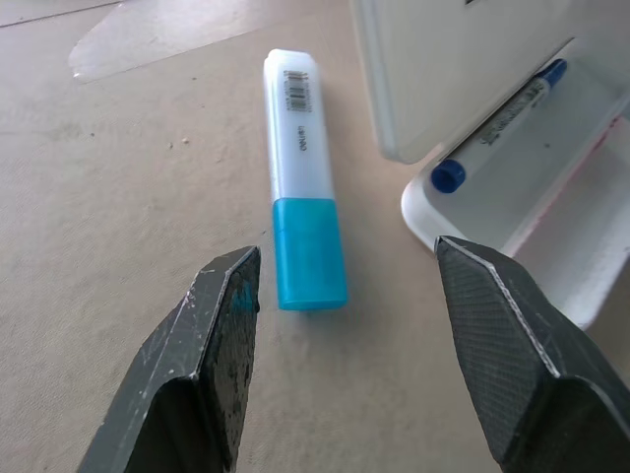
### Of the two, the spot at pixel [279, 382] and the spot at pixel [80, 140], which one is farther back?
the spot at pixel [80, 140]

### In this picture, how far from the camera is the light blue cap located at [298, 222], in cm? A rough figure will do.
13 cm

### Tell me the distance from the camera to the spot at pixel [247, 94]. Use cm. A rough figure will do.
16 cm

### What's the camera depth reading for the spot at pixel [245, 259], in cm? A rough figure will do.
9 cm

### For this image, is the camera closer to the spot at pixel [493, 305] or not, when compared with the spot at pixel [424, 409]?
yes

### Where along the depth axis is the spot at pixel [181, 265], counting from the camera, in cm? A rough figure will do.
12 cm

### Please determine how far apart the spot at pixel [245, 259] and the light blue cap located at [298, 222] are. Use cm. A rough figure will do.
4 cm

